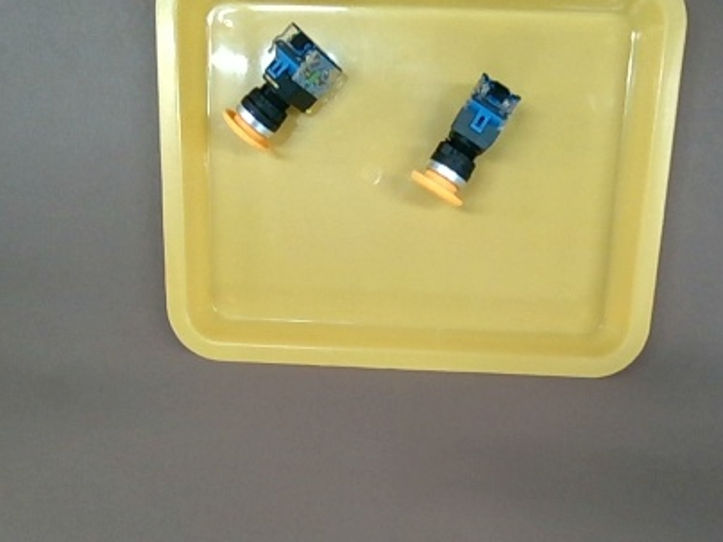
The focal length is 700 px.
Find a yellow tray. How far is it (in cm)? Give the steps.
Pixel: (310, 253)
Opposite edges: (161, 151), (665, 171)
Size in the image = √((665 − 161)² + (171 − 151)²) = 504 px
True size ≈ 33.8 cm
Depth = focal length × true size ÷ size in the image = 700 × 33.8 ÷ 504 = 46.9 cm
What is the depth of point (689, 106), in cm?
46.7
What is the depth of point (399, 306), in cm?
50.7
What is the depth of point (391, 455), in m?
0.533
